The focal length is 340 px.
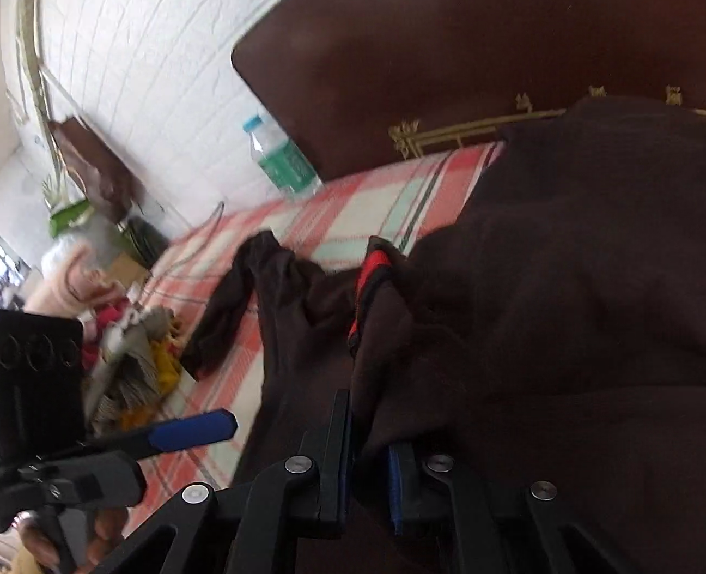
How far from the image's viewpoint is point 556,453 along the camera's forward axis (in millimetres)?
97

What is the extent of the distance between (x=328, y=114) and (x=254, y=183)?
27.9cm

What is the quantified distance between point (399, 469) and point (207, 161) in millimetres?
700

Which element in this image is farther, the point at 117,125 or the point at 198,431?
the point at 117,125

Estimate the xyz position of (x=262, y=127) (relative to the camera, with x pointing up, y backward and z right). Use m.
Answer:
(0.238, -0.448, -0.135)

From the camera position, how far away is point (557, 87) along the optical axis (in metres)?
0.21

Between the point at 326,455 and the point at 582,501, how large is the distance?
3.68 inches

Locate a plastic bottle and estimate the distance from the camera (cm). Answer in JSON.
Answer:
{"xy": [281, 159], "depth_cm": 45.6}

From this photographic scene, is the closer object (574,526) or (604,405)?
(574,526)

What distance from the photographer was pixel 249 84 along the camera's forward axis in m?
0.39

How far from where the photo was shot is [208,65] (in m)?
0.40

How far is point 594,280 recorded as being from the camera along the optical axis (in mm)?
112

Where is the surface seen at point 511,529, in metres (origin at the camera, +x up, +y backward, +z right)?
(-0.056, -0.057, 0.037)

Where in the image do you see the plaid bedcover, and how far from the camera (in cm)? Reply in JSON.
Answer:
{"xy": [311, 235], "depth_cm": 37.2}

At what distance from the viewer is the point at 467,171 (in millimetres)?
276

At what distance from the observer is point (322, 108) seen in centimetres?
37.5

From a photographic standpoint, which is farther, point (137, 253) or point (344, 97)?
point (137, 253)

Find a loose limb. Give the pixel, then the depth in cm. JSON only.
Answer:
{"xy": [240, 306], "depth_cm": 35.2}

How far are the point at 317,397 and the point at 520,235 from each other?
0.470ft

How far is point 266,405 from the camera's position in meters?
0.21
